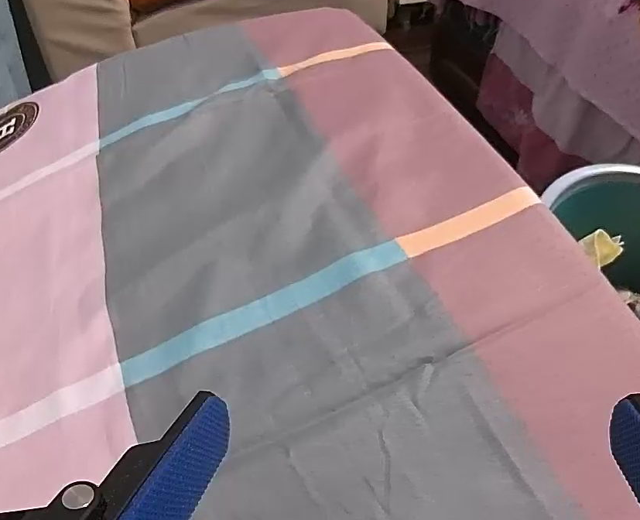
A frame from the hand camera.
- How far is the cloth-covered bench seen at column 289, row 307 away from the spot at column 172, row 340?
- The distance is about 6.1 cm.
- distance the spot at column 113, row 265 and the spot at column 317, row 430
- I'd say 15.4 cm.
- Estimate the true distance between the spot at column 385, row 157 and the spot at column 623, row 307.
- Roughly 16.7 cm in a straight line.
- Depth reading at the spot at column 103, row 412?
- I'd estimate 20.5 cm.
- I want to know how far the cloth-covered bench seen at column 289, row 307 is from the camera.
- 22.9 cm, roughly.
